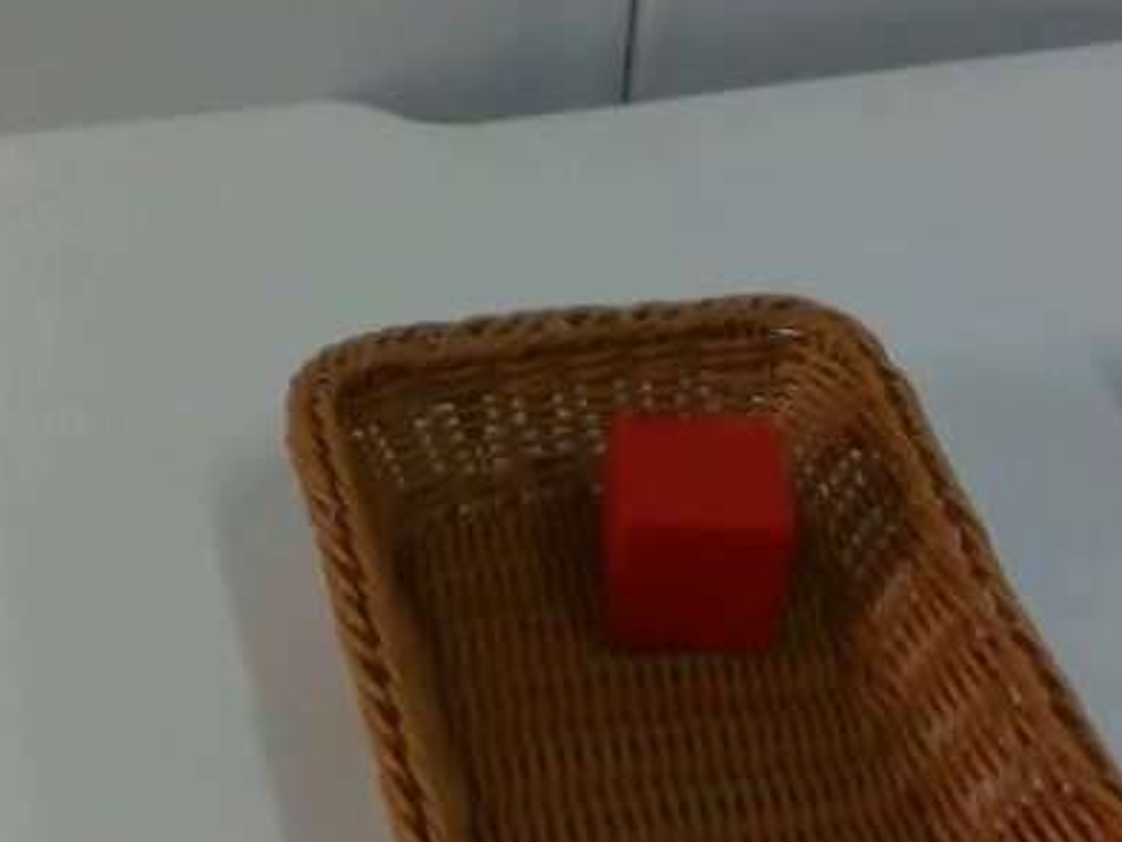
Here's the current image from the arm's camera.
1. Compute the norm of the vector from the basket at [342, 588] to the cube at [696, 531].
About 3.9 in, straight-line.
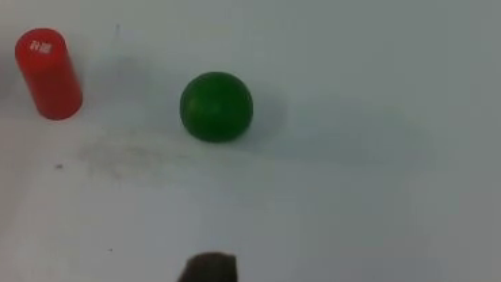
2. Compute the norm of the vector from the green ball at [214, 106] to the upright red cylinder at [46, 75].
About 3.9 in, straight-line.
